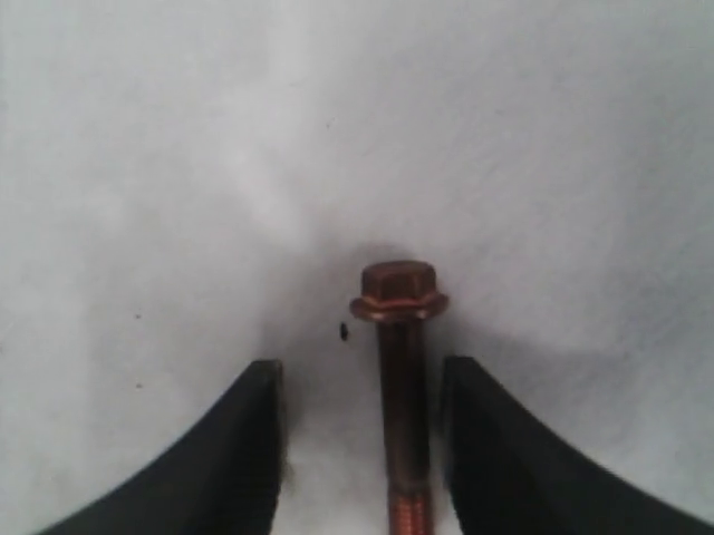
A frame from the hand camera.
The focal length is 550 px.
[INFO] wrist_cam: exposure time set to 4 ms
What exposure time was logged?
The logged exposure time was 4 ms.
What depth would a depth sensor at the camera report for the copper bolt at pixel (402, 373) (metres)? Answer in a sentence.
It's 0.117 m away.
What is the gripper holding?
Nothing, it appears.
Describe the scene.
A reddish-brown bolt with a flanged hex head is on a pale, speckled surface. Two dark, blurry gripper fingers reach in from the bottom, one on each side of the bolt's shaft.
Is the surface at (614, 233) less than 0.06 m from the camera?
No
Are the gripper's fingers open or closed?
The gripper's fingers are open.
